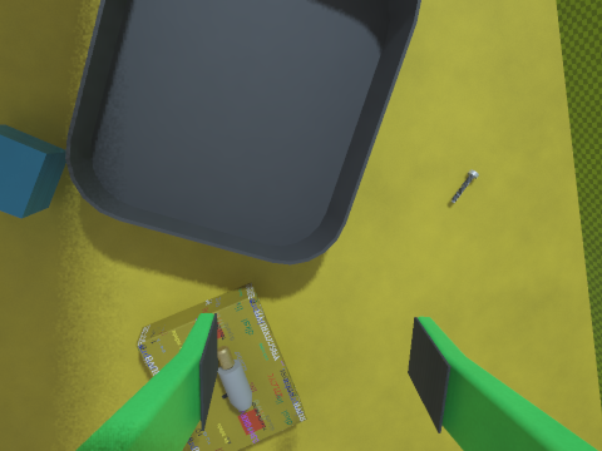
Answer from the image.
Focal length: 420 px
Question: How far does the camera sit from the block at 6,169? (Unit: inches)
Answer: Maybe 8.5 in.

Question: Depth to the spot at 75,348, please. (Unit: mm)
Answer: Roughly 280 mm from the viewpoint.

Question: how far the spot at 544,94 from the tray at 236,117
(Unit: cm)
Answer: Best guess: 22.7 cm.

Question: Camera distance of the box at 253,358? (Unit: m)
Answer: It's about 0.279 m away.

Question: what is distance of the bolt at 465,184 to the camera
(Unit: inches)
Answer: 12.2 in.

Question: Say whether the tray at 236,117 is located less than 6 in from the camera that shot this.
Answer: No.

